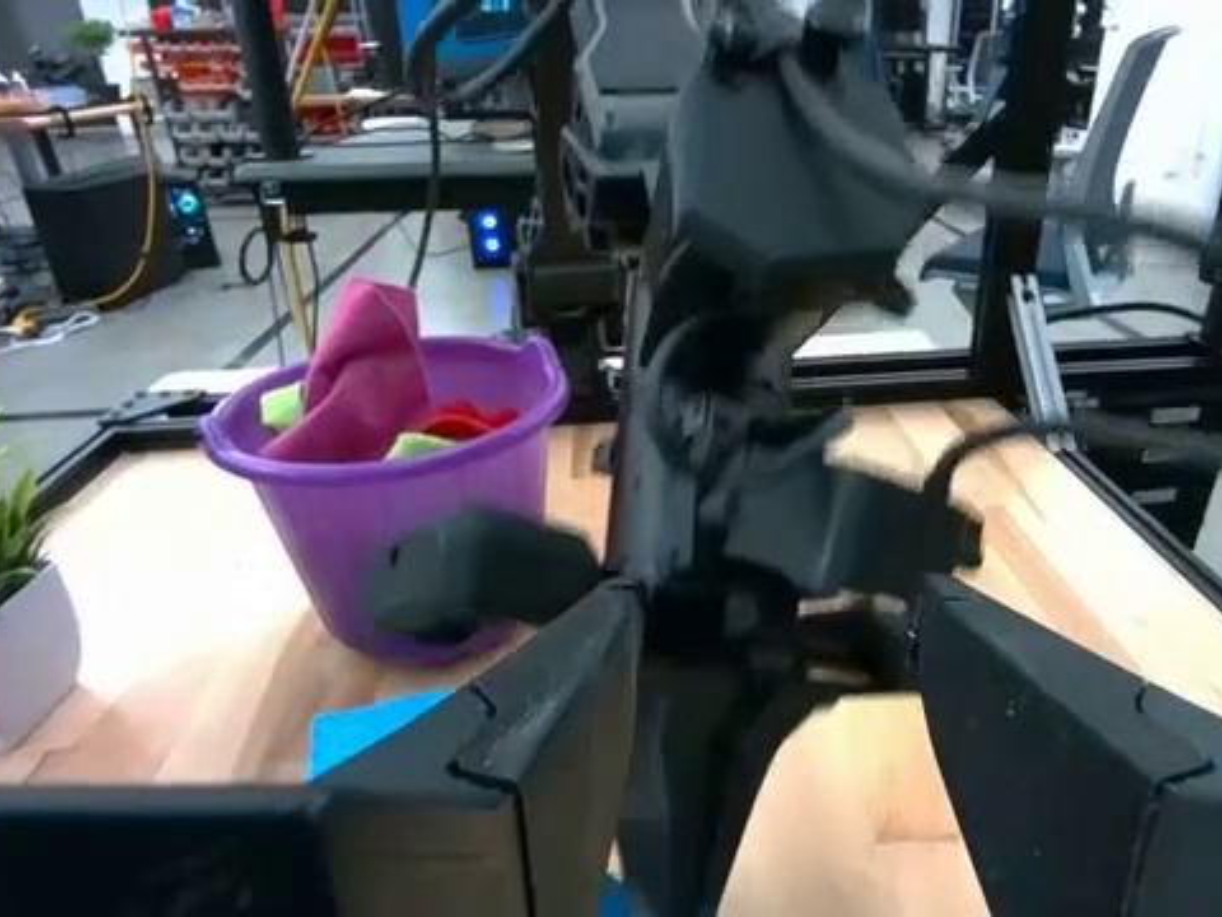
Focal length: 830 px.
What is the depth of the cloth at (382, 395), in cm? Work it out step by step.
Physical span ~ 5.7 cm
Endpoints: (311, 361), (423, 416)
Span in pixels = sqrt((423 - 311)**2 + (416 - 361)**2) = 125 px
Depth = focal length * physical span / span in pixels = 830 * 5.7 / 125 = 37.8 cm
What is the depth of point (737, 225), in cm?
18.1
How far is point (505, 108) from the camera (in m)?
1.177
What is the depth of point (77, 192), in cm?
360.2
